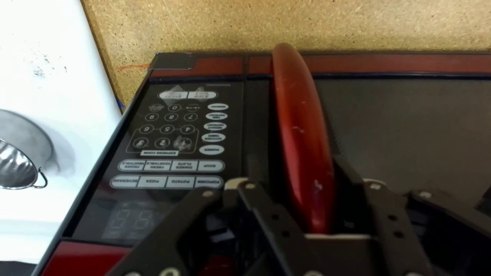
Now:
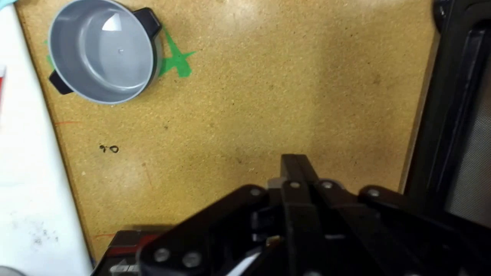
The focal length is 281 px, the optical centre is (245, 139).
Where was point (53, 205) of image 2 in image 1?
[49, 11]
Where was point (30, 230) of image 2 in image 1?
[25, 56]
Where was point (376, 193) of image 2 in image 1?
on the gripper
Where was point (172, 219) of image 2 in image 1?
[234, 42]
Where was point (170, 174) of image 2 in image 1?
out of view
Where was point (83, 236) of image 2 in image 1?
[103, 67]
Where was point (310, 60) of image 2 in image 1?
out of view
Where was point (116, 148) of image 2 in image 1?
out of view
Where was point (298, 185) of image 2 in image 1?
on the gripper
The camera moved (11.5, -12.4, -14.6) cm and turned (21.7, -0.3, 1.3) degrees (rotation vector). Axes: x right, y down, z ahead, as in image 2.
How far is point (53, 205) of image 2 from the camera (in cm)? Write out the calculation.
Match in image 1: (49, 11)
Lens distortion: small
With the camera's turn undone = (49, 11) rotated by (-21.7, 0.3, -1.3) degrees = (66, 129)
Shift in y = 129 - 205 = -76 px
Pixels from centre = 129 - 139 = -10 px
Depth = (focal length * move down - pixels from centre * move ahead) / shift = (281 * (-12.4) - (-10) * (-14.6)) / (-76) = (-3484.4 - 146) / (-76) = -3630.4 / (-76) = 47.8 cm
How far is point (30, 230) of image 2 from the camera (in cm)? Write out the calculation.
Match in image 1: (25, 56)
Lens distortion: small
With the camera's turn undone = (25, 56) rotated by (-21.7, 0.3, -1.3) degrees = (34, 170)
Shift in y = 170 - 230 = -60 px
Pixels from centre = 170 - 139 = 31 px
Depth = (focal length * move down - pixels from centre * move ahead) / shift = (281 * (-12.4) - 31 * (-14.6)) / (-60) = (-3484.4 - (-452.6)) / (-60) = -3031.8 / (-60) = 50.5 cm
